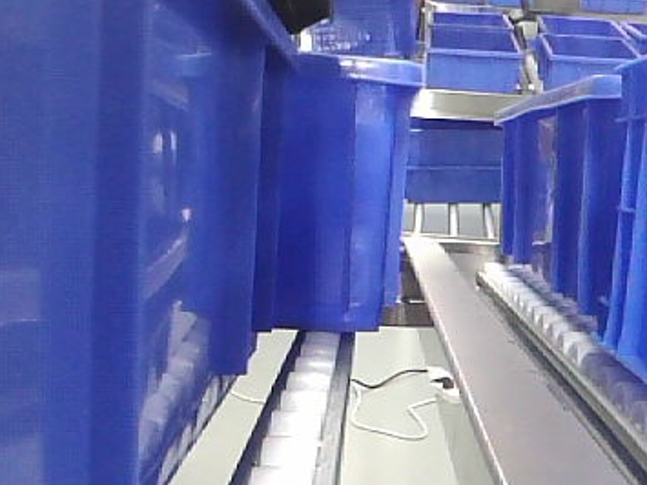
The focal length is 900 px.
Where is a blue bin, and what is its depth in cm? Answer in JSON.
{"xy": [343, 130], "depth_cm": 55.1}
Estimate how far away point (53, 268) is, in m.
0.190
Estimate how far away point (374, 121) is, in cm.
53.9
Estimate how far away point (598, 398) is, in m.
0.485
